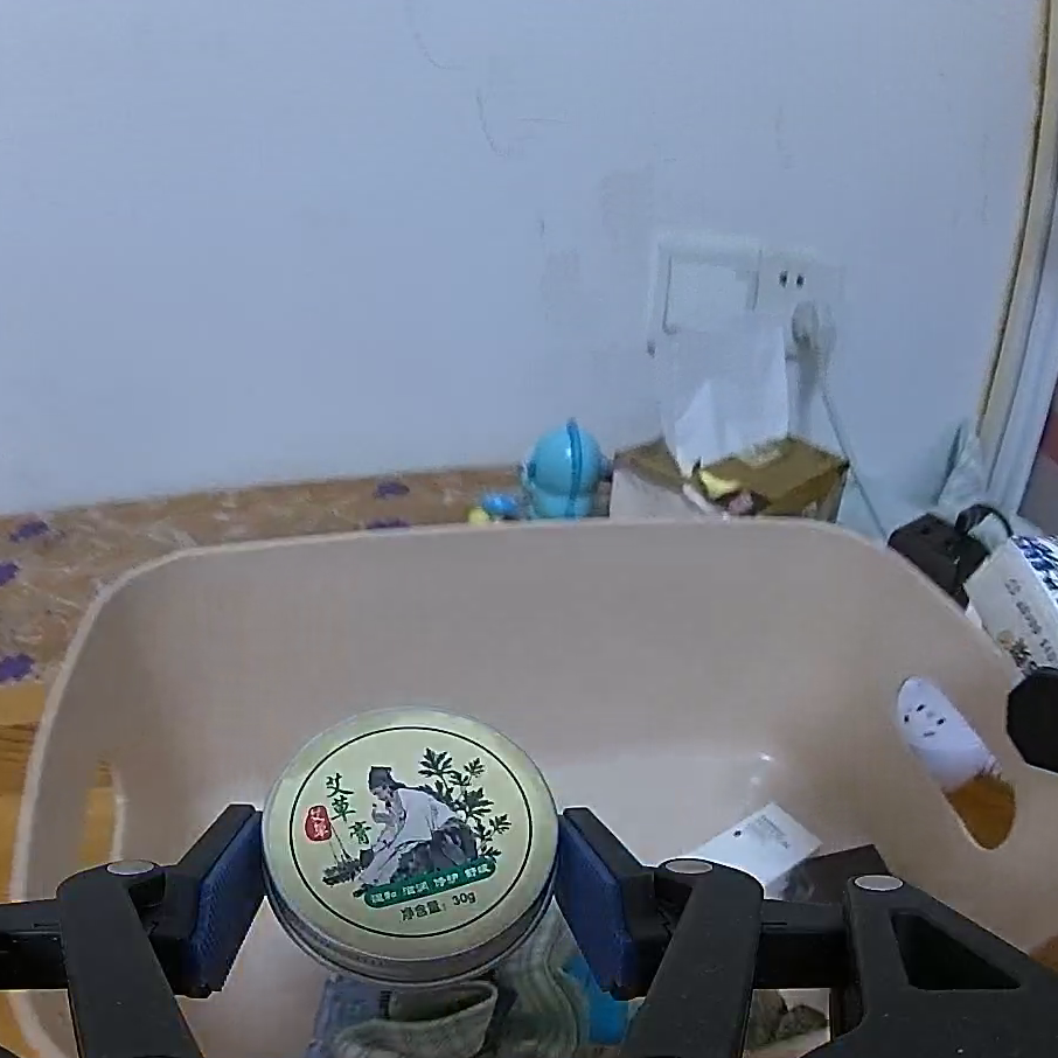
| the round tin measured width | 4.6cm |
